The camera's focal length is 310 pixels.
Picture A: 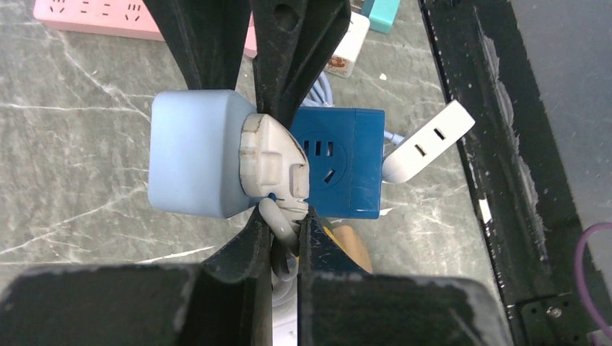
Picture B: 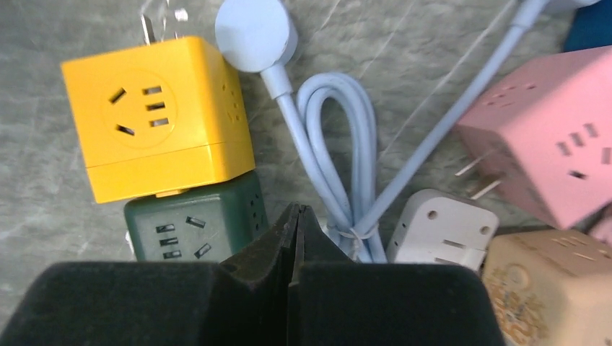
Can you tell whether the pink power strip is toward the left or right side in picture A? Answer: left
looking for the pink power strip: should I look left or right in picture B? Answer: right
